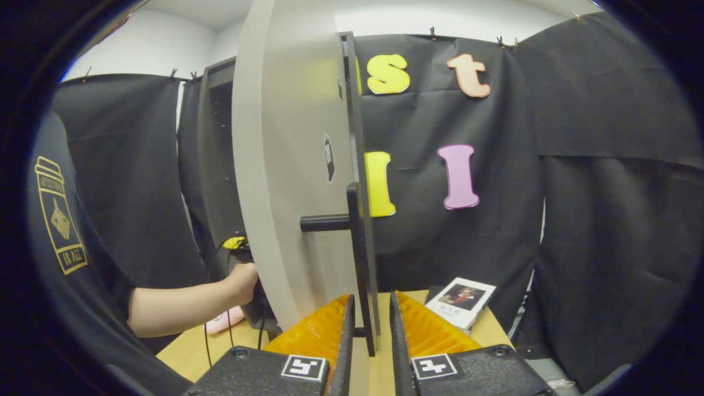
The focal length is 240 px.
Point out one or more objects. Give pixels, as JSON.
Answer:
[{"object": "cabinet door", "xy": [286, 159]}, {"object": "door handle", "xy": [359, 259]}, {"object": "wooden table", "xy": [193, 348]}]

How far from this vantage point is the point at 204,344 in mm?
484

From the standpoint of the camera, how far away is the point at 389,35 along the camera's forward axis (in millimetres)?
918

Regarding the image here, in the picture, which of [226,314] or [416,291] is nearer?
[226,314]

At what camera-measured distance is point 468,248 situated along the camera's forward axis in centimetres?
88.1

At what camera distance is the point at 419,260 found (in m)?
0.907

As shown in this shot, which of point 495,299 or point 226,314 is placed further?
point 495,299

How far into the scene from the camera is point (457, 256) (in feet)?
2.913

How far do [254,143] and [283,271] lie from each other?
0.275ft

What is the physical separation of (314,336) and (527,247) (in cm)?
115.5

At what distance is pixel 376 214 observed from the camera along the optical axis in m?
0.913

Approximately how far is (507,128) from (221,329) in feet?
4.813

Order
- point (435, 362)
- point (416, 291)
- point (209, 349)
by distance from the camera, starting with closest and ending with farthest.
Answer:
point (435, 362) → point (209, 349) → point (416, 291)

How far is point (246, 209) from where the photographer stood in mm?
121

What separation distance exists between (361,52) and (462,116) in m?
0.611

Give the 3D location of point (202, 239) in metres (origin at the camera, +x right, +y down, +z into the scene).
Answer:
(-0.761, 0.228, 0.972)

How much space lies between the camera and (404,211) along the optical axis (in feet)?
2.978

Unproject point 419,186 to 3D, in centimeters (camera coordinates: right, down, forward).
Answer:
(27.3, -5.2, 90.2)
